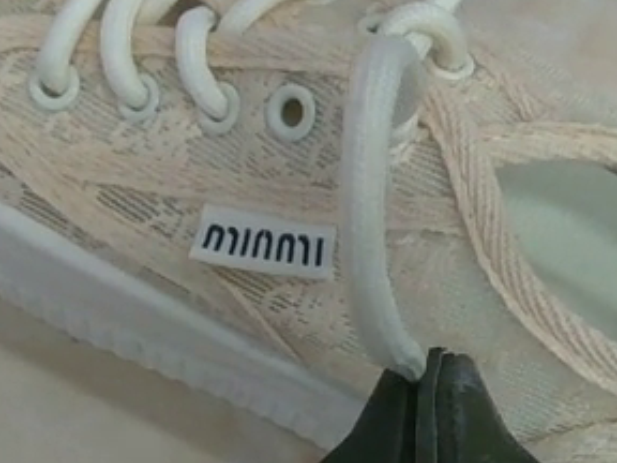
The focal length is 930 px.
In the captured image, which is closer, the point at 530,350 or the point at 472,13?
the point at 530,350

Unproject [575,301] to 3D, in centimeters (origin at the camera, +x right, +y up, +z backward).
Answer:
(4.7, -1.2, -15.8)

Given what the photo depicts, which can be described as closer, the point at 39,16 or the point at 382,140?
the point at 382,140

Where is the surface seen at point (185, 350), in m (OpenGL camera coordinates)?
(-0.022, -0.022, -0.174)

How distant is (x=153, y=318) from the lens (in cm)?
16.9

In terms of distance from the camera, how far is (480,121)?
0.149 m

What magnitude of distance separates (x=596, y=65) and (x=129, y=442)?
0.148 m

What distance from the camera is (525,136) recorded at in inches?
5.80

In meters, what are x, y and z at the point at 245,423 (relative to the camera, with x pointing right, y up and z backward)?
(-0.013, -0.042, -0.205)

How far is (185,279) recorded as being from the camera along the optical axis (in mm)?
162

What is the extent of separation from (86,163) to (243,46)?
34mm

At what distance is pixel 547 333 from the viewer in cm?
14.0

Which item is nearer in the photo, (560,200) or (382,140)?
(382,140)

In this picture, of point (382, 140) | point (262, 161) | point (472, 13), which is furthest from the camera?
point (472, 13)

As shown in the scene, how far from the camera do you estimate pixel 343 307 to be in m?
0.152

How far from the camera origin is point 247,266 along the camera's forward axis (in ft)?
0.508

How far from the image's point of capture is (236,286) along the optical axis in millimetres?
158

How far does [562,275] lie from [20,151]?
0.096m

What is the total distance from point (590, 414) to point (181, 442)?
9.6 cm

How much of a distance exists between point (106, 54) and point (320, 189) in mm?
46

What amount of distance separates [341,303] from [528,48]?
0.115 m

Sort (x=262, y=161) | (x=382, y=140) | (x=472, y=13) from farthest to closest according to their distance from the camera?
(x=472, y=13) → (x=262, y=161) → (x=382, y=140)

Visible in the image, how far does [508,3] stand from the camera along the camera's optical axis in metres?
0.239
